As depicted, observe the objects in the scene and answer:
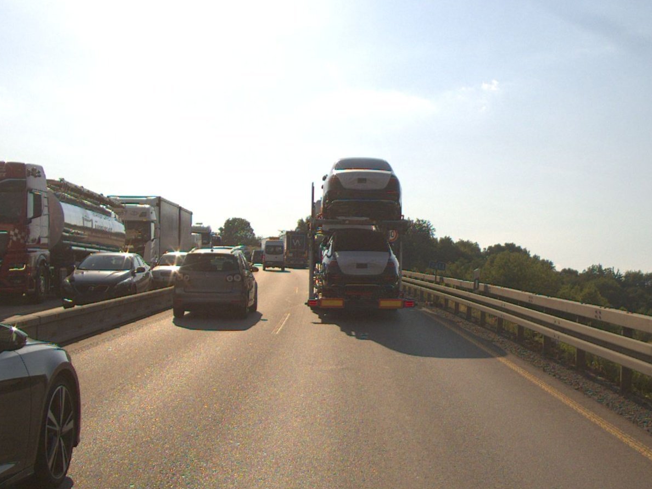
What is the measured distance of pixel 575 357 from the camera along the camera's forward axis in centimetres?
1335

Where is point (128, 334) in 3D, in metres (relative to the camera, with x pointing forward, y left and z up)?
(16.80, 3.68, -1.61)

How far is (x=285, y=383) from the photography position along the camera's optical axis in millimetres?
10504

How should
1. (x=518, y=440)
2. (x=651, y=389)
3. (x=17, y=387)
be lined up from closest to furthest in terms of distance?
(x=17, y=387) < (x=518, y=440) < (x=651, y=389)

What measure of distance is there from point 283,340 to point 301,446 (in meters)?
8.66

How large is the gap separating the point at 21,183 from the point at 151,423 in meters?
18.1

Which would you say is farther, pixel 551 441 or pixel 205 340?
pixel 205 340

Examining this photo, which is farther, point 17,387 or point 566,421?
point 566,421

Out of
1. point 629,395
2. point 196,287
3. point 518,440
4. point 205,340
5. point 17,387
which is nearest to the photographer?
point 17,387

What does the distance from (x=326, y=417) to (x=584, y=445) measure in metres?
2.51

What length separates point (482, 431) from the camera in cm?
783

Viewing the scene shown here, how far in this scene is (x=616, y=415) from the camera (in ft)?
28.0

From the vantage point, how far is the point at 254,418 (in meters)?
8.38

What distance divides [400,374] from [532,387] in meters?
1.82

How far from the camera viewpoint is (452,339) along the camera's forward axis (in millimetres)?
16211

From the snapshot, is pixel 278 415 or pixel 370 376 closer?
pixel 278 415

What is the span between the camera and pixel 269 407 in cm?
896

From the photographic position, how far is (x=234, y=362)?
1263 centimetres

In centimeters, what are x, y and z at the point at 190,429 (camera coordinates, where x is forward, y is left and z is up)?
(779, 118, -154)

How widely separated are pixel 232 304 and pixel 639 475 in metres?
14.4

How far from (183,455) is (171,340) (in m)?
8.82

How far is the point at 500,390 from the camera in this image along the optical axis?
34.0ft

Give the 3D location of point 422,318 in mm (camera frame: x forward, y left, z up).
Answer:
(21594, -2360, -1724)
